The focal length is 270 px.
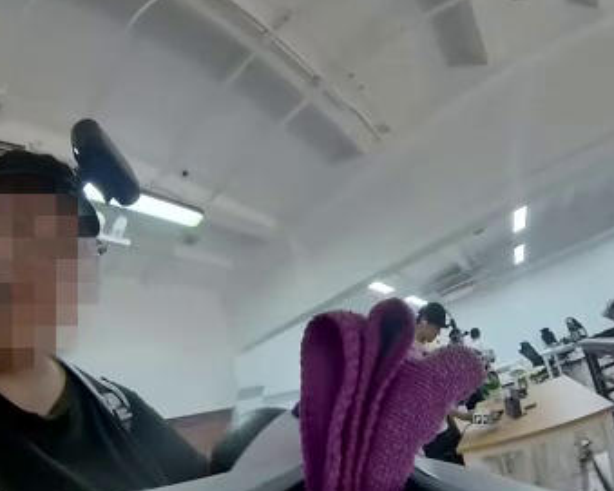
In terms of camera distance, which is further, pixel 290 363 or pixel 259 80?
pixel 290 363

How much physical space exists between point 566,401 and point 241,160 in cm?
339.2

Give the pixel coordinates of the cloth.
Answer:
(359,481)

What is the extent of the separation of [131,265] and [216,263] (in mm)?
1141

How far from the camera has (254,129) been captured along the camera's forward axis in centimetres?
269.6

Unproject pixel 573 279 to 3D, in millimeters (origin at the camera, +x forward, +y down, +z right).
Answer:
(4472, 383, 5946)

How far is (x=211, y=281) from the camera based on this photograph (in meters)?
4.205

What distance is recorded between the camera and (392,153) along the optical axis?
290.9 cm

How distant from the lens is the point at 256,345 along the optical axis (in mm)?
3658

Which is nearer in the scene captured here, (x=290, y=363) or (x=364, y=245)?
(x=364, y=245)

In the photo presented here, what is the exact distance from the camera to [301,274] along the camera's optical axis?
130.80 inches

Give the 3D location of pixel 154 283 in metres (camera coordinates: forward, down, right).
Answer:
(3.653, 0.435, -2.116)

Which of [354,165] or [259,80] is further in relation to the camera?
[354,165]

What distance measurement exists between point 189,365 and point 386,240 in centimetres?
290.2

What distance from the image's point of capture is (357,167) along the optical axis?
315.8 centimetres

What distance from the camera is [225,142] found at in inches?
106.79

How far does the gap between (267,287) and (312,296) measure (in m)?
0.804

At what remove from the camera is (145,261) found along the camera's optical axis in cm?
340.2
